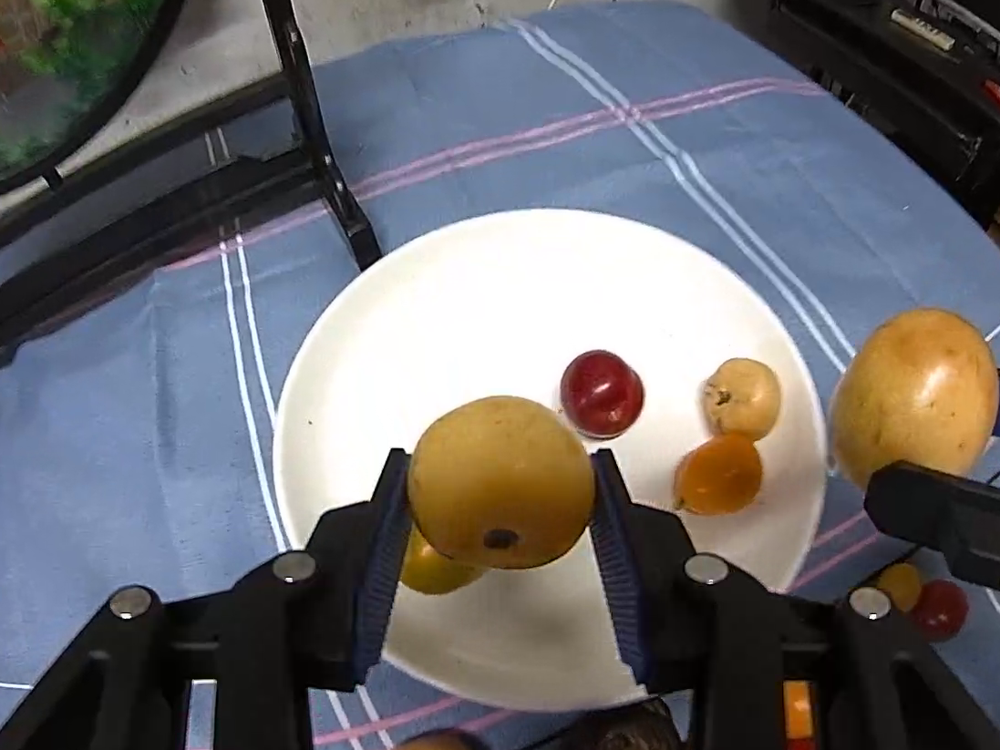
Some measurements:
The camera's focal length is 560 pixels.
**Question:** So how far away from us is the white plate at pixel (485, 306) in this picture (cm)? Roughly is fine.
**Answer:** About 31 cm.

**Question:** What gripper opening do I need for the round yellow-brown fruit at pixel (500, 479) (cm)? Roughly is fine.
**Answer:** About 4 cm.

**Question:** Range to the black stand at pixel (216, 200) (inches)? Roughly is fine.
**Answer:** About 13 in.

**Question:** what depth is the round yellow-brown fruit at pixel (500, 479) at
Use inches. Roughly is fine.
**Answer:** About 4 in.

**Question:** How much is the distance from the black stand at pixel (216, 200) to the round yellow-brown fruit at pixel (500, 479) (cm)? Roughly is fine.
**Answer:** About 32 cm.

